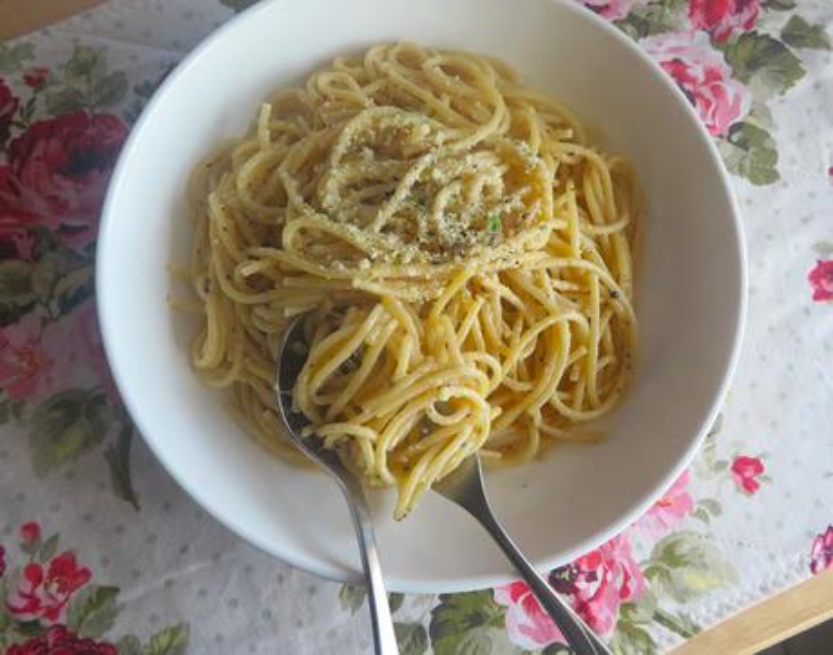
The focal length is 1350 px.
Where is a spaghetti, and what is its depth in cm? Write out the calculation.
Pixel: (417, 265)
Edges: (189, 192), (634, 333)
Apparent size = sqrt((634 - 189)^2 + (333 - 192)^2) = 467 px
True size: about 16.5 cm
Distance from the camera = focal length * true size / apparent size = 1350 * 16.5 / 467 = 47.7 cm
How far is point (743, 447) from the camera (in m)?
0.499
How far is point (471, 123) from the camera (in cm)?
50.2
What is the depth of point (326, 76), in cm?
49.7
